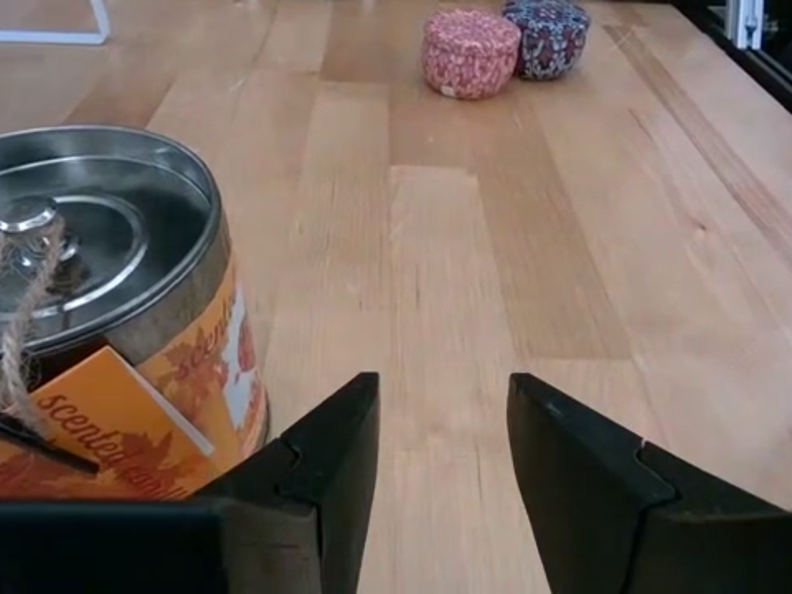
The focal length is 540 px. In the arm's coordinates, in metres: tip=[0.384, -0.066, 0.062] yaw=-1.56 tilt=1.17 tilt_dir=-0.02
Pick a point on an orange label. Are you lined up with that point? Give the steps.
Orange label: pixel (108, 414)
Spot straight below the gripper: (410, 541)
Gap right in the picture: about -0.063 m
Gap up in the picture: about -0.010 m, ignoring height (the point only appears above the landing spot because of the viewpoint)
Picture right, in the arm's axes = (cos(yaw), sin(yaw)) = (cos(-1.56), sin(-1.56)) = (0.011, -1.000)
Picture up, in the arm's axes = (-sin(yaw), cos(yaw)) = (1.000, 0.011)
Move = gap right * picture right + gap up * picture up = -0.063 * (0.011, -1.000) + (-0.010) * (1.000, 0.011) = (-0.011, 0.063) m
Target = tip + move = (0.384, -0.066) + (-0.011, 0.063) = (0.373, -0.003) m
Length of the move = sqrt((-0.011)^2 + 0.063^2) = 0.064 m
Lined up (within 0.02 m)? 0.064 >= 0.02, so no
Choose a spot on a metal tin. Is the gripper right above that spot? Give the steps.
Metal tin: pixel (111, 179)
Spot straight below the gripper: (410, 541)
Gap right in the picture: about -0.079 m
Gap up in the picture: about 0.045 m
Picture right, in the arm's axes = (cos(yaw), sin(yaw)) = (cos(-1.56), sin(-1.56)) = (0.011, -1.000)
Picture up, in the arm's axes = (-sin(yaw), cos(yaw)) = (1.000, 0.011)
Move = gap right * picture right + gap up * picture up = -0.079 * (0.011, -1.000) + 0.045 * (1.000, 0.011) = (0.044, 0.079) m
Target = tip + move = (0.384, -0.066) + (0.044, 0.079) = (0.428, 0.013) m
Length of the move = sqrt(0.044^2 + 0.079^2) = 0.090 m
Lined up (within 0.02 m)? 0.090 >= 0.02, so no
